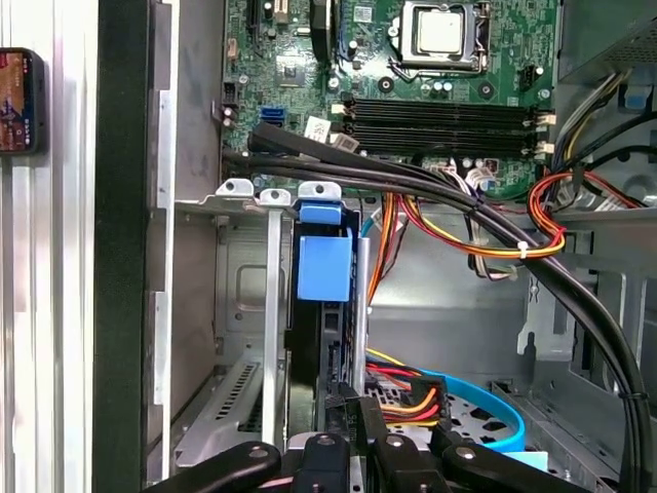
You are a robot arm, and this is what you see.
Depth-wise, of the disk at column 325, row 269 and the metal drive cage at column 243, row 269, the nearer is the disk.
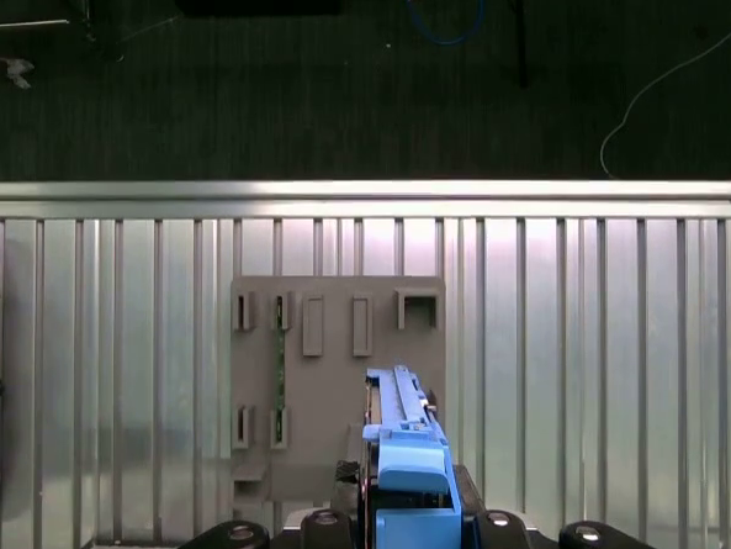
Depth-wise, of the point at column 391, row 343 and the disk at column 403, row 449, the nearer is the disk at column 403, row 449.
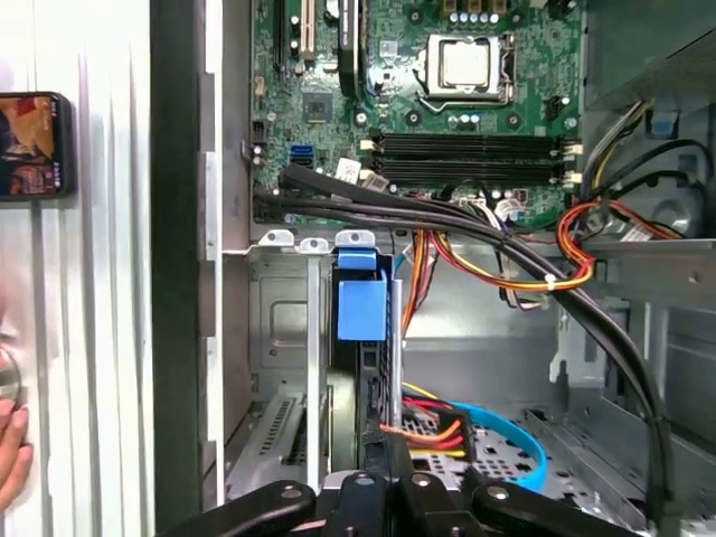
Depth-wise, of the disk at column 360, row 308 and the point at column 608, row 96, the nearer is the disk at column 360, row 308.
